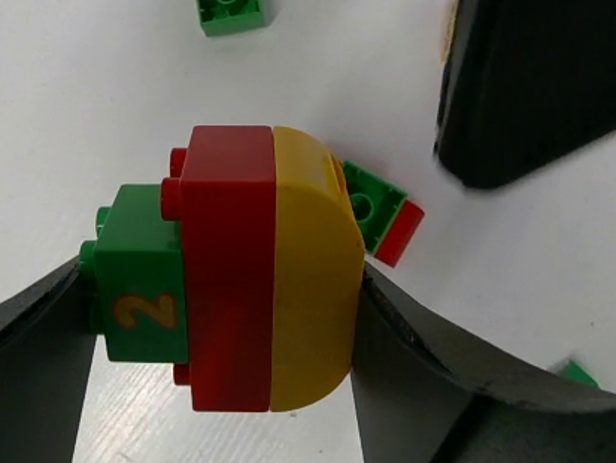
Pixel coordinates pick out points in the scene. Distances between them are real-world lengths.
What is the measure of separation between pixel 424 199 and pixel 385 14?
0.097 metres

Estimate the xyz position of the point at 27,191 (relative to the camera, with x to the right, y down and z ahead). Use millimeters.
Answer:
(-152, -21, 302)

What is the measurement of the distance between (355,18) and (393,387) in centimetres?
23.9

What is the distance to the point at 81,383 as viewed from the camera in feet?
0.414

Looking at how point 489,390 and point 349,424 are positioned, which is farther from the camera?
point 349,424

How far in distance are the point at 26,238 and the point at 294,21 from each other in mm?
185

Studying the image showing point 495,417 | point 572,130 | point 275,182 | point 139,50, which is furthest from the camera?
point 139,50

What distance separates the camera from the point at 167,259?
4.75 inches

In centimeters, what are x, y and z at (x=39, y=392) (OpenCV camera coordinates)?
(-4.8, 2.9, 10.1)

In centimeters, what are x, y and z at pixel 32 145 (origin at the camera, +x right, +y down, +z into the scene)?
(-15.0, -4.7, 30.2)

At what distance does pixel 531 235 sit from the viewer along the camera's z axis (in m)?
0.301

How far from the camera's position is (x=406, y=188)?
0.301 m

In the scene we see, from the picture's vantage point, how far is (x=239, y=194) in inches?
4.50

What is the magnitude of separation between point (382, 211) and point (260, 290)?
14.4 cm

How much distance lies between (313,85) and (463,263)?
0.384 feet

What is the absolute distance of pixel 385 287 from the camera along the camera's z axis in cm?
12.6

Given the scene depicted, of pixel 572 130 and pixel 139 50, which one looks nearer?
pixel 572 130

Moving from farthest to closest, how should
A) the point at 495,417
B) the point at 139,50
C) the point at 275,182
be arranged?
the point at 139,50 > the point at 275,182 > the point at 495,417

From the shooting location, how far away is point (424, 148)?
0.301 meters

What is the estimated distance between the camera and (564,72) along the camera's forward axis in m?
0.082

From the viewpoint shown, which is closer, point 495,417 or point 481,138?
point 495,417

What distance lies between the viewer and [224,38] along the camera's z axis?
301 mm

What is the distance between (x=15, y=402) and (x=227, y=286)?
4.8 cm
